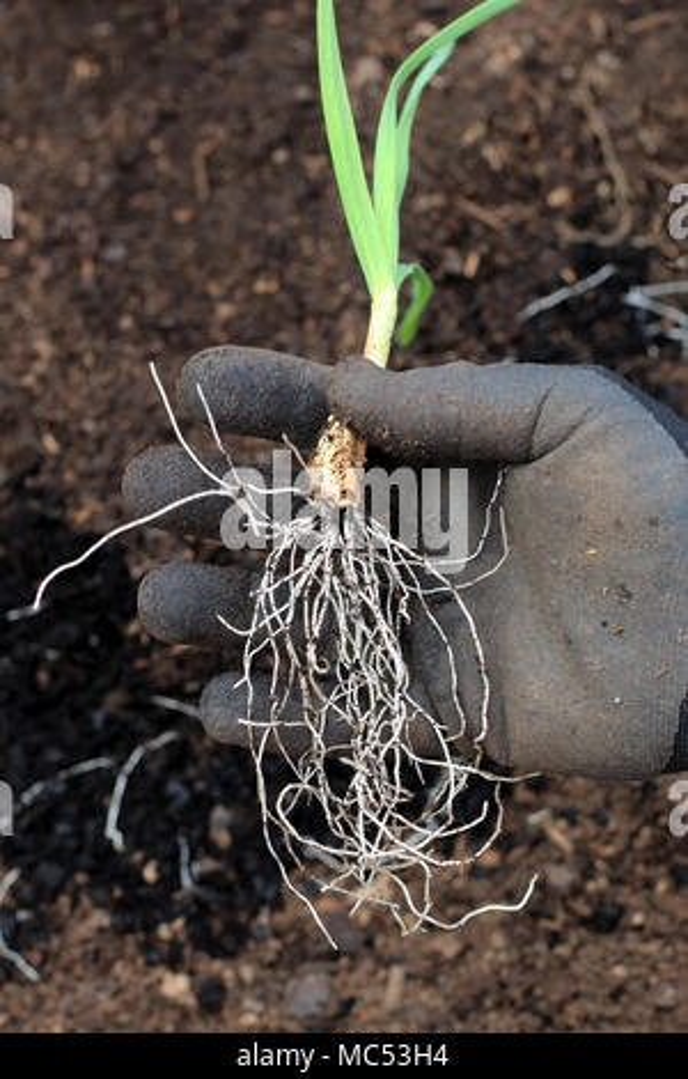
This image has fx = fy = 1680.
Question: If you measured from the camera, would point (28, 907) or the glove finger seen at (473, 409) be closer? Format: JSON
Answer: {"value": "glove finger seen at (473, 409)"}

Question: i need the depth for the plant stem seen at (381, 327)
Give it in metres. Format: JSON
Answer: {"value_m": 0.412}

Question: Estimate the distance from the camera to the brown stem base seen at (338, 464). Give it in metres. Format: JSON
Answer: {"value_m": 0.406}

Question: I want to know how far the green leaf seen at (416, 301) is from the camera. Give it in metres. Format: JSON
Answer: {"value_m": 0.455}

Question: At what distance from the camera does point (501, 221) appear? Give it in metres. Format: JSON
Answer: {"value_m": 0.506}

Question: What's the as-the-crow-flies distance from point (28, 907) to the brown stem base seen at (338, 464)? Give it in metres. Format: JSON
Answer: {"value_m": 0.168}

